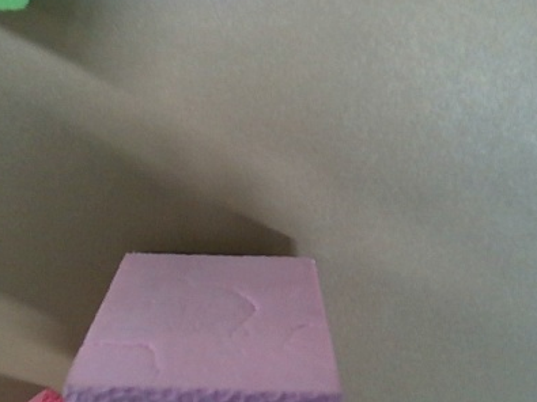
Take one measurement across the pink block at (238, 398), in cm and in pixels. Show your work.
Real span: about 5.8 cm
Opposite edges: (65, 398), (339, 398)
Span in pixels = 339 - 65 = 274 px
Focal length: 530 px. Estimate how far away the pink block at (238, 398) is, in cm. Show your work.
Distance = focal length * real span / span in pixels = 530 * 5.8 / 274 = 11.2 cm
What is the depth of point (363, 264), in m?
0.18
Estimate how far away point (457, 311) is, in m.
0.18
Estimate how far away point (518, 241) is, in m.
0.17
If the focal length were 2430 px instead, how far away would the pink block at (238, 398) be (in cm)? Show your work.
Distance = focal length * real span / span in pixels = 2430 * 5.8 / 274 = 51.4 cm
